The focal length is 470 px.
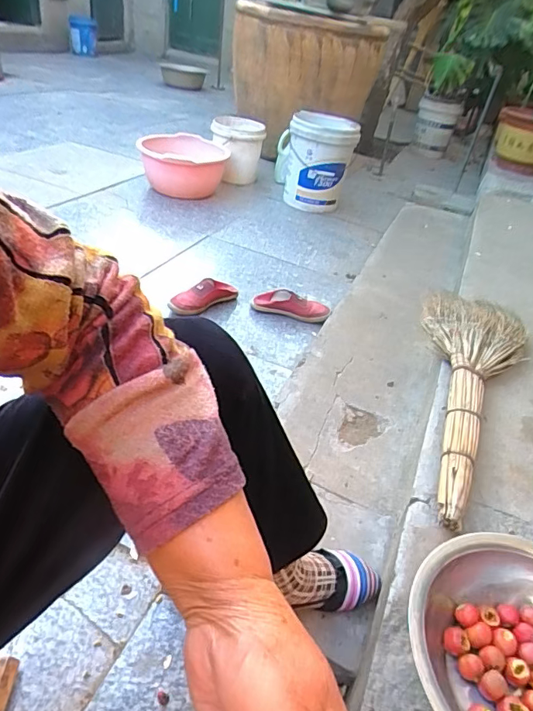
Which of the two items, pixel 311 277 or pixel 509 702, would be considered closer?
pixel 509 702

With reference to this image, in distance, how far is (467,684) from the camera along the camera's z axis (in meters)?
0.508

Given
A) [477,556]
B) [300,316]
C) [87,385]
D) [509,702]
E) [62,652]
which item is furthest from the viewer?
[300,316]

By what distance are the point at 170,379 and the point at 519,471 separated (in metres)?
0.722

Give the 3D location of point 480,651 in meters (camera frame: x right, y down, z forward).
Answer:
(0.238, 0.330, 0.523)

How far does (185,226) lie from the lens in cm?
193.7

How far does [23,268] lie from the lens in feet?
0.811

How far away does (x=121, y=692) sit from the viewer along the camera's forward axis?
0.625m

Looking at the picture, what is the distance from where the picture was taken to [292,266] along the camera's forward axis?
1.840 meters

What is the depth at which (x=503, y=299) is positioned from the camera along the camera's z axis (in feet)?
4.535

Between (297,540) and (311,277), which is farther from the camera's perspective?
(311,277)

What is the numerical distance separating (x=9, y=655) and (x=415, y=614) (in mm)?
533

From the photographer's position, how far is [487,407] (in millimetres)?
904

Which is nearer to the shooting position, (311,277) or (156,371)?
(156,371)

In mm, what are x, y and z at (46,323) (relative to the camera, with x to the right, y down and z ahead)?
(-120, -18, 256)

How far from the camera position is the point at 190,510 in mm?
268

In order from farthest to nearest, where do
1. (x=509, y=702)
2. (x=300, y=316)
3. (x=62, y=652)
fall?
(x=300, y=316) > (x=62, y=652) > (x=509, y=702)

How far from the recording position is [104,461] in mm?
289

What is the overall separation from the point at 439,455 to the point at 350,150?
1.942 meters

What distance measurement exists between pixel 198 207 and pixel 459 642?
1.991 m

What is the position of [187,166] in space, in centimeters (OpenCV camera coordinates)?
(-35.0, -83.5, 207.2)

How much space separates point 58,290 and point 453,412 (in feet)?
2.476

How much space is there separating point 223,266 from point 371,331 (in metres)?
0.654
